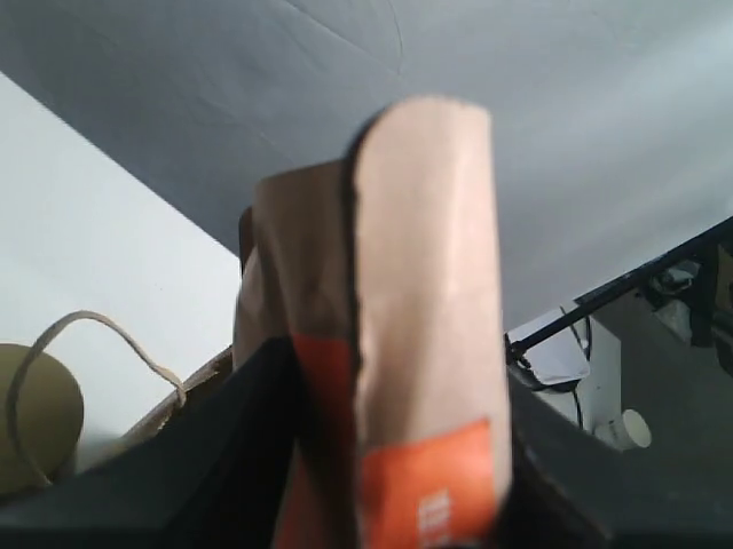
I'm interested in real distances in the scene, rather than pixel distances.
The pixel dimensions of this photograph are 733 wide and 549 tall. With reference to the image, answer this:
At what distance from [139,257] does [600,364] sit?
3.545 feet

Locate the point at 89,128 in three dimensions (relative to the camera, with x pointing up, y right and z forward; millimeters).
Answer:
(216, -481, 994)

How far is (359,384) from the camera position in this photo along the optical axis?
2.93 inches

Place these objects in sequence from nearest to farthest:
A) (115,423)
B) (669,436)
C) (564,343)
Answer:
(115,423) → (564,343) → (669,436)

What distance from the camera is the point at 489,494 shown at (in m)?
0.076

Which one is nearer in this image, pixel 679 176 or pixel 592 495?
pixel 592 495

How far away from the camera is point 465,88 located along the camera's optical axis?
820 mm

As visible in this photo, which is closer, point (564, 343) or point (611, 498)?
point (611, 498)

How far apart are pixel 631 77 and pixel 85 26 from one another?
0.786 meters

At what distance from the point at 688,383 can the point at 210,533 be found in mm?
3257

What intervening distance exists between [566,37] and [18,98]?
0.672 m

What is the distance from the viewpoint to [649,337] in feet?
9.388

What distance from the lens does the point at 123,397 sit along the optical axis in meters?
0.542

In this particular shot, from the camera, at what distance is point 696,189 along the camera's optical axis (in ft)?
2.741

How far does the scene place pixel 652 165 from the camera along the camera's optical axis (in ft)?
2.708

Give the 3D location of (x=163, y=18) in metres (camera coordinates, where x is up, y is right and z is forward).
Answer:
(0.338, -0.293, 0.824)

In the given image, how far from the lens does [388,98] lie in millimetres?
858
